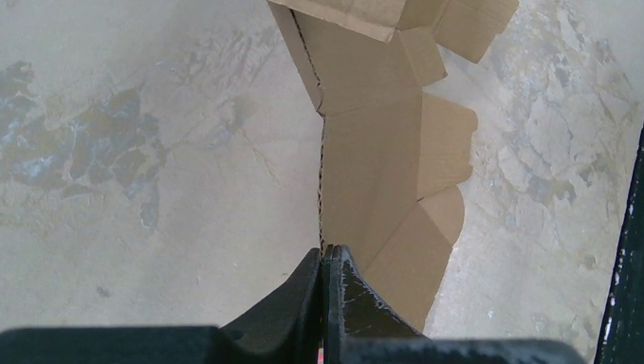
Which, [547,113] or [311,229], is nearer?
[311,229]

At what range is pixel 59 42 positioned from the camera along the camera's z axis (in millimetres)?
348

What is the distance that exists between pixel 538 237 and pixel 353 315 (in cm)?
31.5

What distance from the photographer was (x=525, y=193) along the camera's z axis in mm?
354

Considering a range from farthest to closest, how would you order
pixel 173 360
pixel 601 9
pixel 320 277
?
1. pixel 601 9
2. pixel 320 277
3. pixel 173 360

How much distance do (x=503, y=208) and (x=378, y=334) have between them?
0.308 meters

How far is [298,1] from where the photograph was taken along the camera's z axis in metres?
0.117

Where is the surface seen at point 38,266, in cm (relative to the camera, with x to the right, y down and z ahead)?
(-19.8, 5.9, 29.9)

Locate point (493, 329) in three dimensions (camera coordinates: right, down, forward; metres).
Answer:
(0.138, 0.118, 0.318)

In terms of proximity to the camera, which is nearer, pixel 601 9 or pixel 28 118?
pixel 28 118

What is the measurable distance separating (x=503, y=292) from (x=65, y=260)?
1.095 ft

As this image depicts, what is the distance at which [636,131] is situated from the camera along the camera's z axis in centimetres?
38.6

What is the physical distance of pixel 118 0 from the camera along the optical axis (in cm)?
36.5

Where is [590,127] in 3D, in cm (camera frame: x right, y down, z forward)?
(26.4, -5.4, 38.1)

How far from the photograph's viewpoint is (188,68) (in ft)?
1.159

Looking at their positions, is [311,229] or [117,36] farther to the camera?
[117,36]

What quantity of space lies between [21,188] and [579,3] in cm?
55.0

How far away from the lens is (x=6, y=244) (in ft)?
0.987

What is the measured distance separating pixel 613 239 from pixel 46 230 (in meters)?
0.464

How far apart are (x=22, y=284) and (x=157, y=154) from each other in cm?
12.6

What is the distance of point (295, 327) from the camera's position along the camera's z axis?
0.269 ft

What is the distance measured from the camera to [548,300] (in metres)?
0.328

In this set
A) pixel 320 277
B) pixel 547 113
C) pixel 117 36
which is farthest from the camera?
pixel 547 113
